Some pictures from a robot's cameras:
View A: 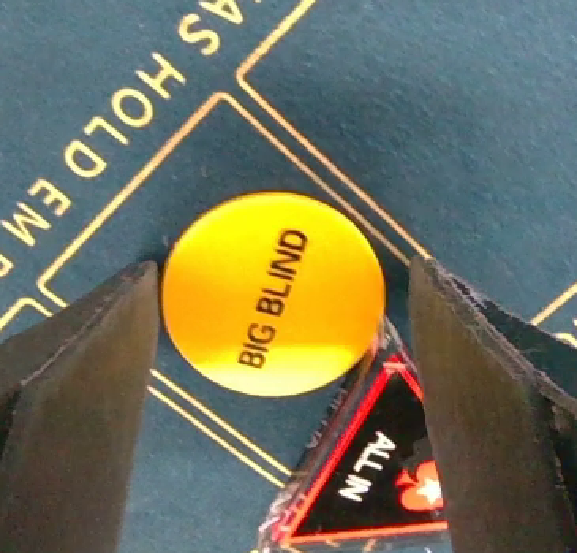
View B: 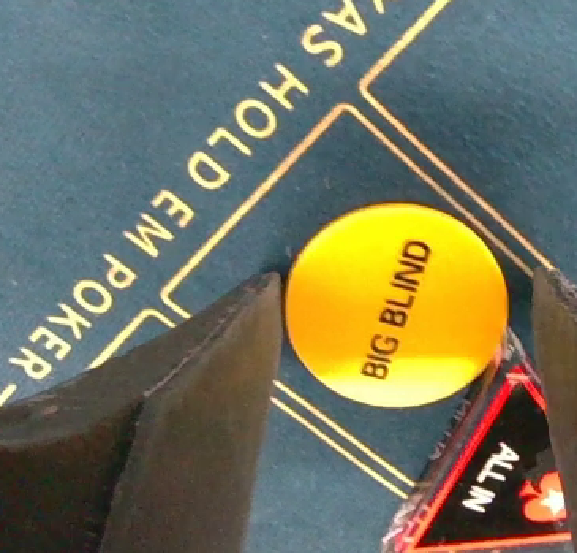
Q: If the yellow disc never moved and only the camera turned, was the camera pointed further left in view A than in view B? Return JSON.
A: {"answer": "no"}
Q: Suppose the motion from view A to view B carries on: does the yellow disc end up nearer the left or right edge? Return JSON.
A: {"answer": "right"}
